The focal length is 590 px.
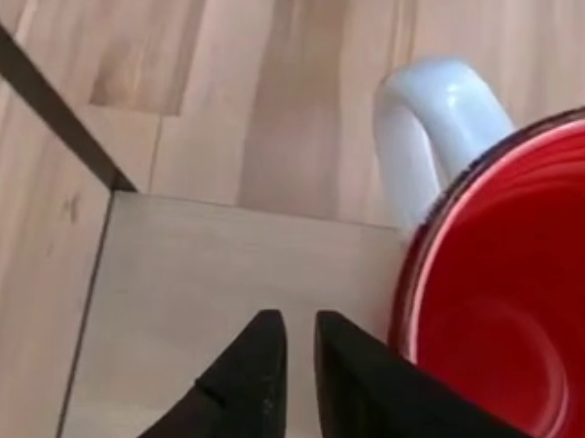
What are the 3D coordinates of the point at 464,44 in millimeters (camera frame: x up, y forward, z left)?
(80, 278, -78)

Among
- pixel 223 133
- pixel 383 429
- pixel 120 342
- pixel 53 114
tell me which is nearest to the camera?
pixel 383 429

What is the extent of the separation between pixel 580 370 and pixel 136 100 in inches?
8.09

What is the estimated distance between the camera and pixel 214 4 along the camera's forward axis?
0.924 ft

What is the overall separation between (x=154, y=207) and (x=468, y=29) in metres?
0.171

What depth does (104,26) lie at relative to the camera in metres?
0.278

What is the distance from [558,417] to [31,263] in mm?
205

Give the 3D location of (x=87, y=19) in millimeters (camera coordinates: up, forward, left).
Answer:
(96, 278, 98)

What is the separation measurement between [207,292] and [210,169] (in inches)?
3.05

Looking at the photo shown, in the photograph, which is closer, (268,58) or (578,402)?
(578,402)

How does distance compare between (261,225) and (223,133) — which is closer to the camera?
(261,225)

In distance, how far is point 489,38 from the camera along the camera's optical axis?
279mm

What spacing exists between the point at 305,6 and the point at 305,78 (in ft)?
0.124

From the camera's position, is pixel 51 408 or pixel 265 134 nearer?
pixel 51 408

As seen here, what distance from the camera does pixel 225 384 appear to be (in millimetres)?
74

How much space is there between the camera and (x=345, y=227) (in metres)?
0.204

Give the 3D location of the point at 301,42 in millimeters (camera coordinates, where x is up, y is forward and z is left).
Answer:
(82, 277, -4)

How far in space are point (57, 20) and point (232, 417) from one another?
266 mm

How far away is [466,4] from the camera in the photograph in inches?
11.16

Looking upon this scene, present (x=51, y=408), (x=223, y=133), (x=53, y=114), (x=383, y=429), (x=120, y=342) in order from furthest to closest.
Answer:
(x=223, y=133) → (x=51, y=408) → (x=120, y=342) → (x=53, y=114) → (x=383, y=429)

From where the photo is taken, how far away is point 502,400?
6.62 inches

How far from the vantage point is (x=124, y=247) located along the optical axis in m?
0.201

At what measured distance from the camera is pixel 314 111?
26.7 centimetres
